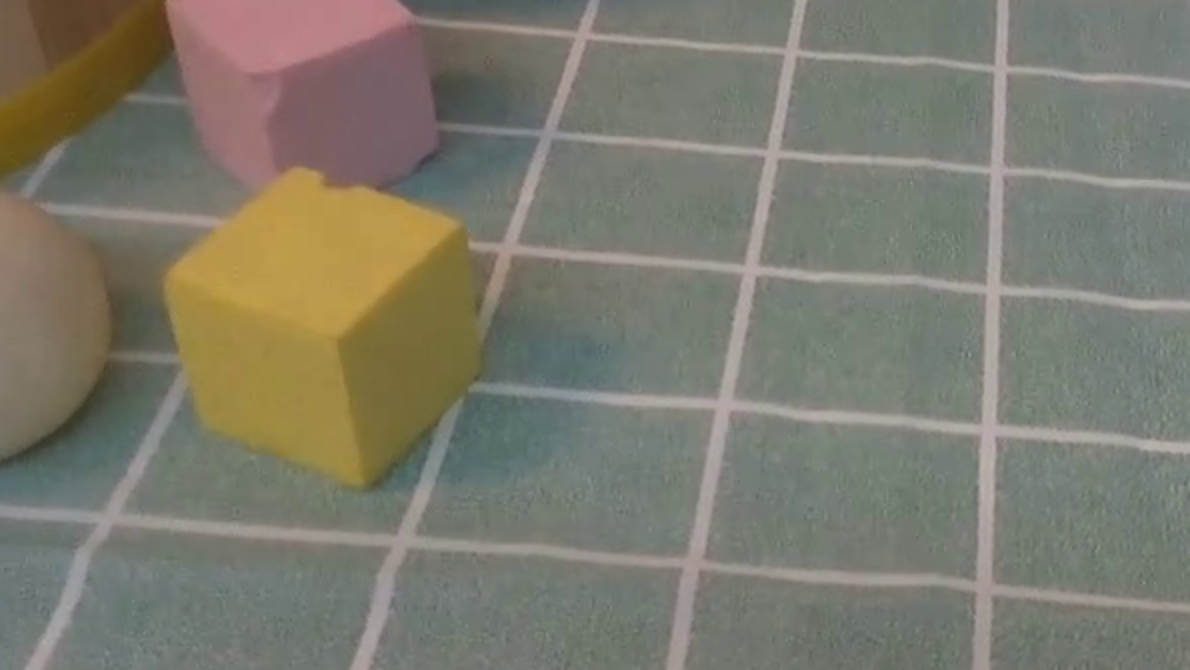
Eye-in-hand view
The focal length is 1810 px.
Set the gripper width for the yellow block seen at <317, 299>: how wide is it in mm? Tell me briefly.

About 53 millimetres.

